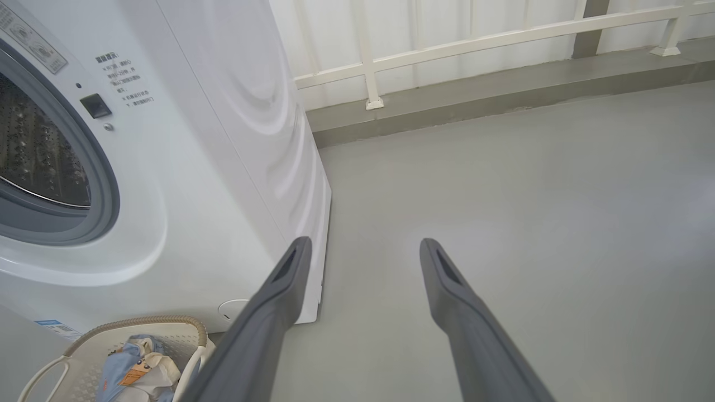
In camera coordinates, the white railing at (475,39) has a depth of 978 millimetres.
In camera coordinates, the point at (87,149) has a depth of 291 millimetres.
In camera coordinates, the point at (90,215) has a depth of 352 millimetres.
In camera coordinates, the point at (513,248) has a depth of 552 millimetres.
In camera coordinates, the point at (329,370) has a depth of 455 millimetres.
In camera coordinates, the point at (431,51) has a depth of 996 millimetres.
